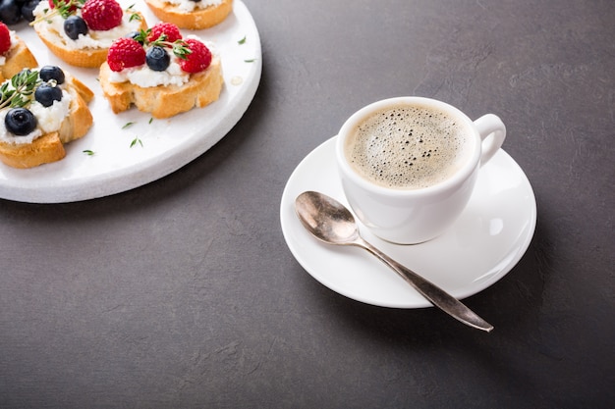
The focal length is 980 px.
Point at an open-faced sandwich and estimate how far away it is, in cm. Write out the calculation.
Pixel: (161, 73)
Edges: (100, 74), (221, 71)
Span in pixels = √((221 - 100)² + (74 - 71)²) = 121 px
Physical span ≈ 8.0 cm
Distance = focal length · physical span / span in pixels = 980 · 8.0 / 121 = 64.8 cm
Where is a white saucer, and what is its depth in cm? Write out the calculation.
Pixel: (433, 259)
Edges: (286, 241), (531, 233)
Span in pixels = √((531 - 286)² + (241 - 233)²) = 245 px
Physical span ≈ 13.5 cm
Distance = focal length · physical span / span in pixels = 980 · 13.5 / 245 = 54.0 cm
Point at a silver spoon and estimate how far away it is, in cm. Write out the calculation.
Pixel: (346, 232)
Edges: (297, 197), (489, 331)
Span in pixels = √((489 - 297)² + (331 - 197)²) = 234 px
Physical span ≈ 13.2 cm
Distance = focal length · physical span / span in pixels = 980 · 13.2 / 234 = 55.3 cm
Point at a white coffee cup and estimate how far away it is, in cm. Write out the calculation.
Pixel: (417, 199)
Edges: (350, 203), (497, 117)
Span in pixels = √((497 - 350)² + (203 - 117)²) = 170 px
Physical span ≈ 9.1 cm
Distance = focal length · physical span / span in pixels = 980 · 9.1 / 170 = 52.5 cm
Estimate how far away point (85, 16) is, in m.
0.690
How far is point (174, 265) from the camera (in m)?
0.574
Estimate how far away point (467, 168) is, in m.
0.508
